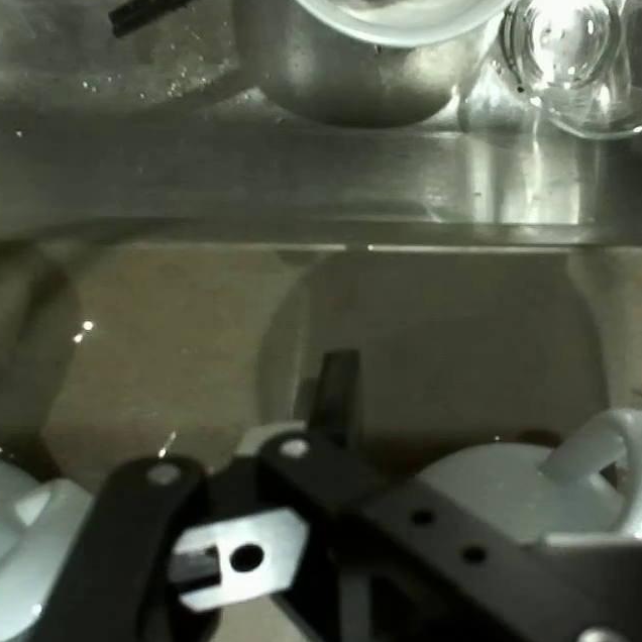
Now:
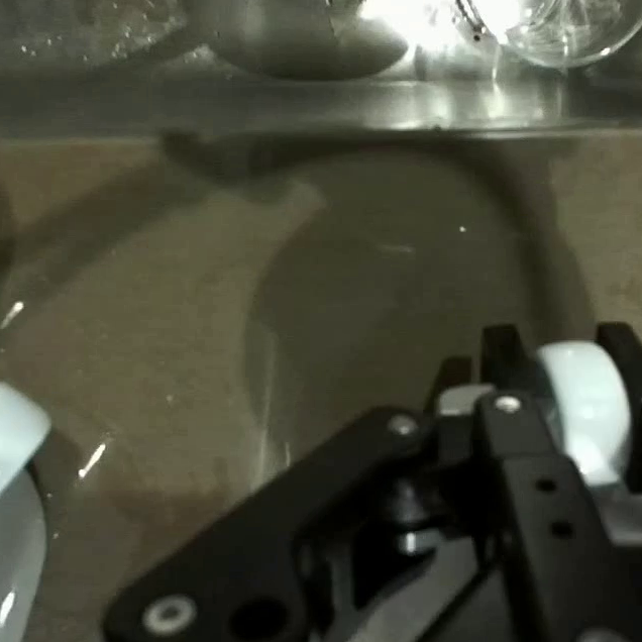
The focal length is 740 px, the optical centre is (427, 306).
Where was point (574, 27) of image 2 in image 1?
[616, 93]
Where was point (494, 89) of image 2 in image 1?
[533, 148]
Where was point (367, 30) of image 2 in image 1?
[414, 78]
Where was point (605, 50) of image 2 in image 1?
[640, 127]
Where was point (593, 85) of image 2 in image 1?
[632, 151]
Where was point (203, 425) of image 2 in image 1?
hidden
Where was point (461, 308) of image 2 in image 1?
[486, 402]
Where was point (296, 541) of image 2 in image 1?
on the gripper
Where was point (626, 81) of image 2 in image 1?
out of view
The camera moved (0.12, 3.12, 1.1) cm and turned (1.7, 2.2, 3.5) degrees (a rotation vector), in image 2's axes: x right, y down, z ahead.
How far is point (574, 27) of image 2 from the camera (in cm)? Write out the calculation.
Match in image 1: (616, 93)
Lens distortion: small
Without the rotation = (616, 93) rotated by (-1.7, -2.2, -3.5) degrees = (572, 108)
Parallax in y = 108 - 27 = 81 px
Pixels from centre = 108 - 306 = -198 px
Depth = (focal length · move down - pixels from centre · move ahead) / parallax = (740 · 3.12 - (-198) · 1.1) / 81 = (2308.8 - (-217.8)) / 81 = 2526.6 / 81 = 31.2 cm
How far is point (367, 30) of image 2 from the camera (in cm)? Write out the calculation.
Match in image 1: (414, 78)
Lens distortion: small
Without the rotation = (414, 78) rotated by (-1.7, -2.2, -3.5) degrees = (373, 104)
Parallax in y = 104 - 30 = 74 px
Pixels from centre = 104 - 306 = -202 px
Depth = (focal length · move down - pixels from centre · move ahead) / parallax = (740 · 3.12 - (-202) · 1.1) / 74 = (2308.8 - (-222.2)) / 74 = 2531 / 74 = 34.2 cm
